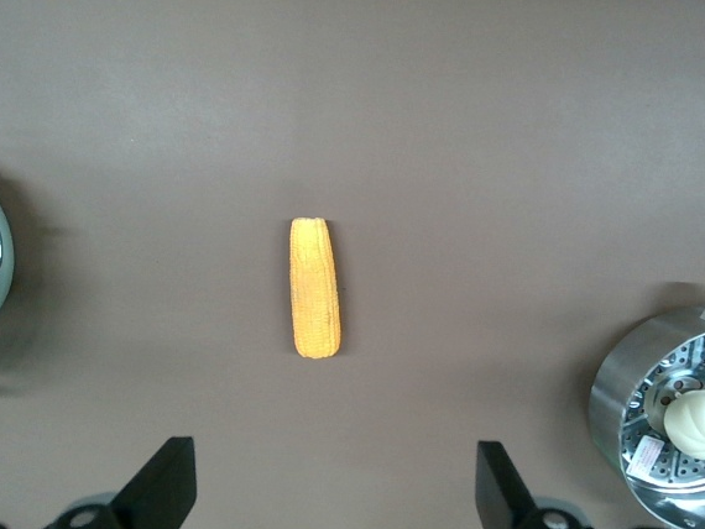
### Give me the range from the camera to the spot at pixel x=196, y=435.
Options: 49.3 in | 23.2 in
23.2 in

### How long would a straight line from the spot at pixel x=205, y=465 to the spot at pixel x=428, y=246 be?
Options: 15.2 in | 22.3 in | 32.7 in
15.2 in

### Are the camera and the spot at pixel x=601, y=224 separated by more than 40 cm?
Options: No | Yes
Yes

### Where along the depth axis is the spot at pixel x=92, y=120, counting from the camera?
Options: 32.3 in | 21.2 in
21.2 in

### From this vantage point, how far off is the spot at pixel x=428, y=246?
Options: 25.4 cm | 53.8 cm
53.8 cm

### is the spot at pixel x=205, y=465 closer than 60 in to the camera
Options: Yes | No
Yes

